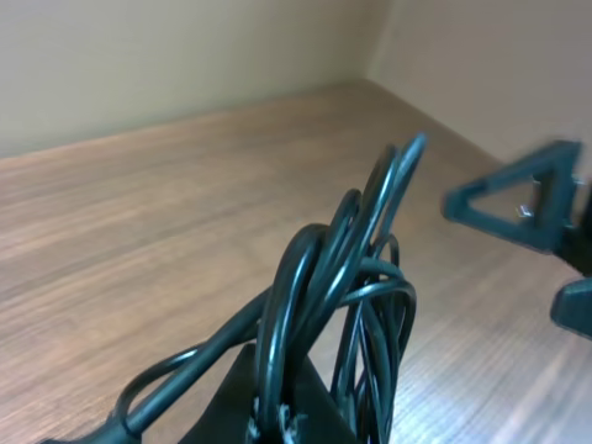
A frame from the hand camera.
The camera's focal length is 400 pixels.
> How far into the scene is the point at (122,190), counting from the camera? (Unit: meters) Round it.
Roughly 0.52 m.
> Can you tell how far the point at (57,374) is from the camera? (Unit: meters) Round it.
The camera is 0.34 m from the point at (57,374).
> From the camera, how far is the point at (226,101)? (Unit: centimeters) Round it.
Depth: 74 cm.
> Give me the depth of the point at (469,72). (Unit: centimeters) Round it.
Looks like 80 cm.
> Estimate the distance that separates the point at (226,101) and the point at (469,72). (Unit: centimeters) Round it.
Straight line: 48 cm.
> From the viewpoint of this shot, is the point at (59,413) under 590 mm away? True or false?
True.
